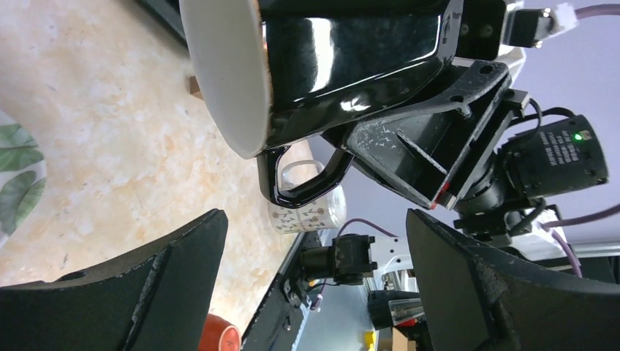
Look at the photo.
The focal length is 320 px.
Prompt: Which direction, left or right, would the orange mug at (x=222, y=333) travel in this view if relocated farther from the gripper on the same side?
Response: left

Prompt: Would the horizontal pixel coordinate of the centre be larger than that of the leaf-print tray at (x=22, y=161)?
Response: yes

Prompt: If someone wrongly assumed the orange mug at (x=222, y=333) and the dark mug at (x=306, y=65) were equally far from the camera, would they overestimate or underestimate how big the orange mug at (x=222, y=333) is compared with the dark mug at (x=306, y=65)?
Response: underestimate

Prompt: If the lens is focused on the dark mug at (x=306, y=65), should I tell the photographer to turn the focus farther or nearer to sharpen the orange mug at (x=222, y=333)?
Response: farther

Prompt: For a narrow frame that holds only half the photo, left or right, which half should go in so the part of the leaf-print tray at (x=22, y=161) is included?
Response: left

